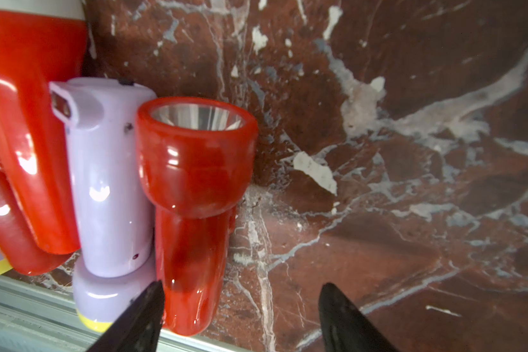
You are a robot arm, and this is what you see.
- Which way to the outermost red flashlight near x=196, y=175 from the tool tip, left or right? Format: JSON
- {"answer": "left"}
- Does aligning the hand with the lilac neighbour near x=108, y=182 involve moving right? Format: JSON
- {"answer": false}
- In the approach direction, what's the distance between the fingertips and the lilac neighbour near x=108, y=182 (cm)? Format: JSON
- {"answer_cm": 1.7}
